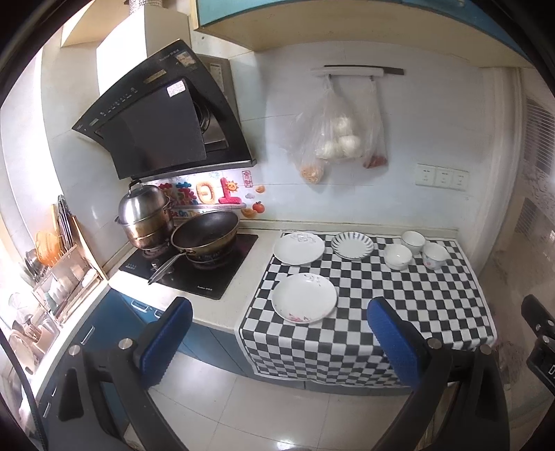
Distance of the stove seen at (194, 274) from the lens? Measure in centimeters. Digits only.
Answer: 81.9
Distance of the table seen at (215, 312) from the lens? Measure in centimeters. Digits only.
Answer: 65.4
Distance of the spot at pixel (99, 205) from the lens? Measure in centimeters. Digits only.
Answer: 81.4
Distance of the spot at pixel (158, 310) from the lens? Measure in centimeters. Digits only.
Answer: 71.1
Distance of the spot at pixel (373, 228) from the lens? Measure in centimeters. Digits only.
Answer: 86.6
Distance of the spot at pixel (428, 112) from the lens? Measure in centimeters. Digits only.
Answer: 52.5
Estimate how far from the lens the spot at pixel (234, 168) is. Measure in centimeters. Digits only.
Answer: 81.9
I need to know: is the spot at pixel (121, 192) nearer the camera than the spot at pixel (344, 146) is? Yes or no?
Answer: No
